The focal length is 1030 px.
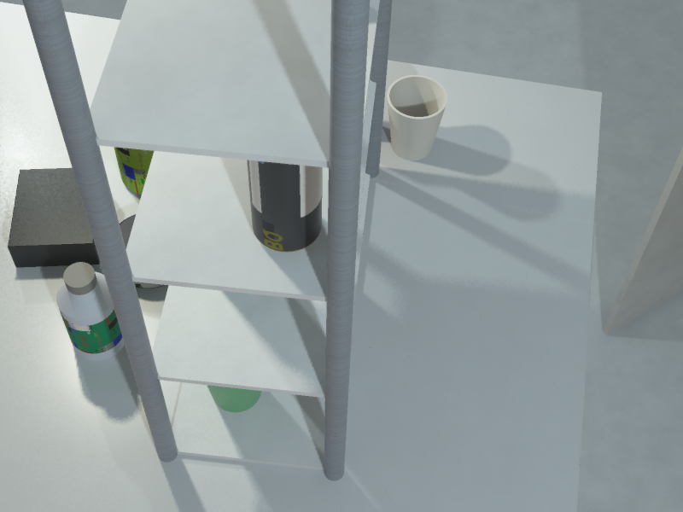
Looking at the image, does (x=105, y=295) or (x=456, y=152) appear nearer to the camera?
(x=105, y=295)

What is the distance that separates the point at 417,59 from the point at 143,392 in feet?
6.246

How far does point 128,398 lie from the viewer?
3.456 feet

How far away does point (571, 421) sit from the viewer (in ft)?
3.440

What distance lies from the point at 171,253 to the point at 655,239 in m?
1.348

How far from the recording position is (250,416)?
1039 millimetres

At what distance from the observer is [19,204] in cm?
114.4

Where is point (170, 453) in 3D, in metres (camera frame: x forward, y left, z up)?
(1.001, 0.166, -0.191)

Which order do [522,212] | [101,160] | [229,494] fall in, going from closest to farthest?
1. [101,160]
2. [229,494]
3. [522,212]

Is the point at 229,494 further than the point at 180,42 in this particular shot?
Yes

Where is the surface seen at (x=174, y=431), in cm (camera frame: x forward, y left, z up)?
(102.7, 16.6, -17.4)

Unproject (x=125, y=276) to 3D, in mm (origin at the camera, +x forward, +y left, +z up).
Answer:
(755, 158, -15)

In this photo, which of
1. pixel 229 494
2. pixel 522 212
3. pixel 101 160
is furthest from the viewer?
pixel 522 212

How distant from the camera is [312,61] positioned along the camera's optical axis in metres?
0.684

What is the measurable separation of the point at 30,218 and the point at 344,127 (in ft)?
2.104

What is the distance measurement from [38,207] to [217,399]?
1.021ft

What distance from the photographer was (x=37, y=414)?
3.417 feet

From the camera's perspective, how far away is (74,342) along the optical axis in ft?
3.479

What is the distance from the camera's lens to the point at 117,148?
1151 millimetres

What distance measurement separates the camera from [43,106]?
1.285 m

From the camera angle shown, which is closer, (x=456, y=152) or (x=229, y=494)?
(x=229, y=494)

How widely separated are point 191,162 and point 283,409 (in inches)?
12.58

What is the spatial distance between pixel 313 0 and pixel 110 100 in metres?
0.161
